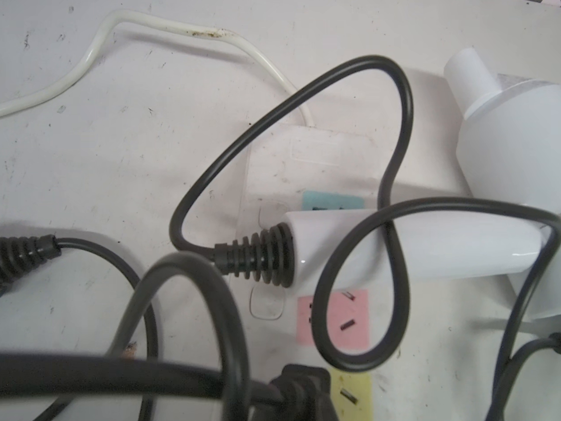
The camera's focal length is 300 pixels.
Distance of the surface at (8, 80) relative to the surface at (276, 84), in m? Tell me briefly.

Just about 0.189 metres.

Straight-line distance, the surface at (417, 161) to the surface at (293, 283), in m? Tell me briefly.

Just about 0.148 metres.

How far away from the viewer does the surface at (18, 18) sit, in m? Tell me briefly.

Depth: 0.243 metres.

